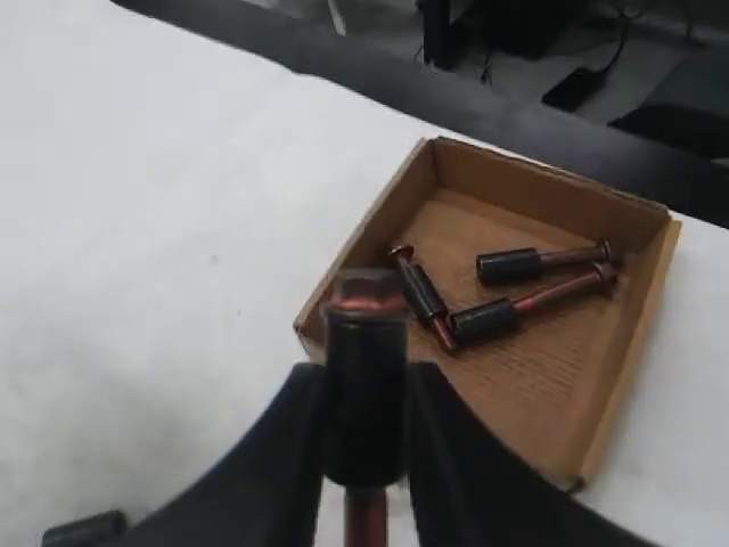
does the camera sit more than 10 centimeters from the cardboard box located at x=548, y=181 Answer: yes
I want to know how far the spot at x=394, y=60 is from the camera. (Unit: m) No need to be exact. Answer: approx. 0.47 meters
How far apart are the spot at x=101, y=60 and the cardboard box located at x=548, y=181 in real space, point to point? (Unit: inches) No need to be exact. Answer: approx. 16 inches
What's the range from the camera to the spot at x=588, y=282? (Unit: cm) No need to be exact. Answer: approx. 31 centimeters
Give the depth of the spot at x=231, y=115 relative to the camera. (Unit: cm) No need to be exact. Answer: approx. 45 centimeters
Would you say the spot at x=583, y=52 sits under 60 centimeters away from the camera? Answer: no
